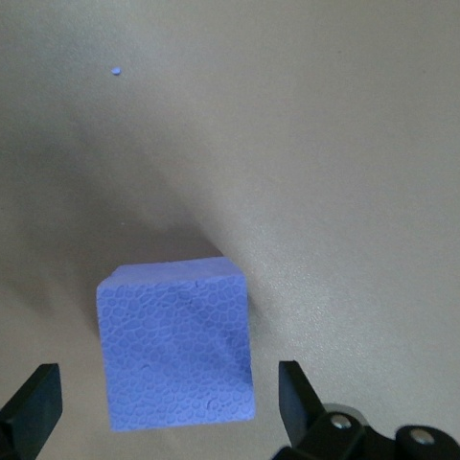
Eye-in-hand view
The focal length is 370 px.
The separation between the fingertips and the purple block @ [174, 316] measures 1.3 inches.
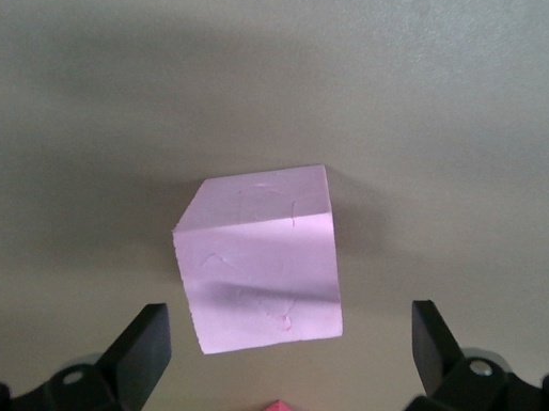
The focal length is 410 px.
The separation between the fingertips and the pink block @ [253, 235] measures 1.3 inches.
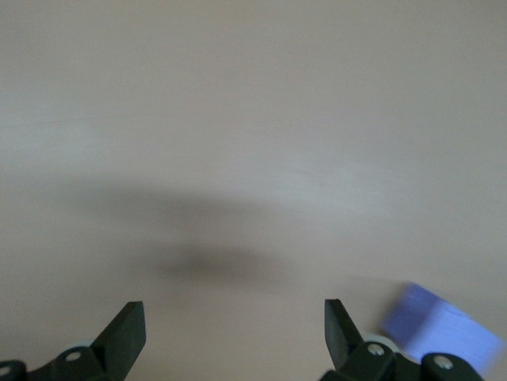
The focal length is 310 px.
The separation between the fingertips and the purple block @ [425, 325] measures 8.5 inches.
